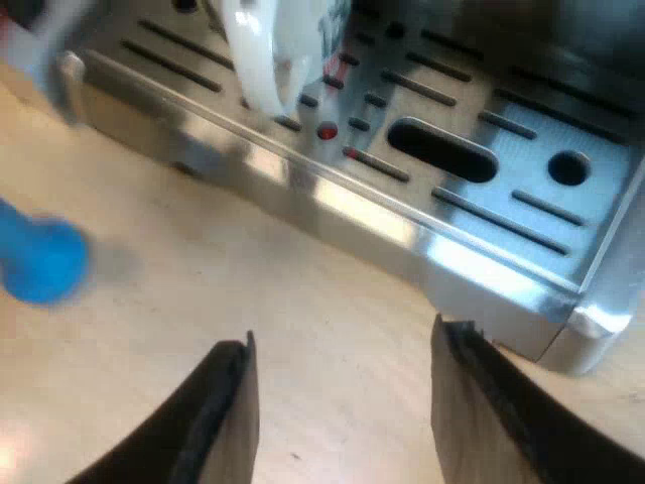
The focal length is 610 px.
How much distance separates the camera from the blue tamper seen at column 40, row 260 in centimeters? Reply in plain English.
It's roughly 34.7 centimetres from the lens.
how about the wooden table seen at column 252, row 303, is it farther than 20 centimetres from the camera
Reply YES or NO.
YES.
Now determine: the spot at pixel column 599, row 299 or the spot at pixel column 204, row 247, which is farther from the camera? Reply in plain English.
I'd go with the spot at pixel column 204, row 247.
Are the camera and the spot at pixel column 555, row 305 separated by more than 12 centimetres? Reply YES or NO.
YES.
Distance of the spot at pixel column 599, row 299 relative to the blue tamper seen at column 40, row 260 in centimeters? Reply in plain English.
~29.1 centimetres
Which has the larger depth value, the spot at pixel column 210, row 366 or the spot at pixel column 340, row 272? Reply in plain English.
The farther one is the spot at pixel column 340, row 272.
